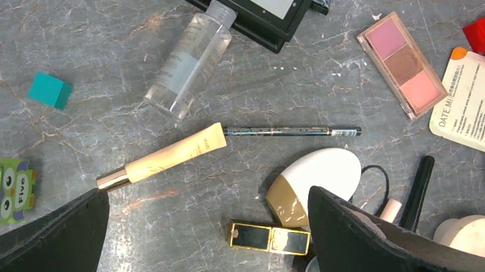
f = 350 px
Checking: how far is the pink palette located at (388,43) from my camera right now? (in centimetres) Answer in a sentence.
The pink palette located at (388,43) lies at roughly 35.4 centimetres from the camera.

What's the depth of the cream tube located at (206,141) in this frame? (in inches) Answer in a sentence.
The estimated depth of the cream tube located at (206,141) from the camera is 12.8 inches.

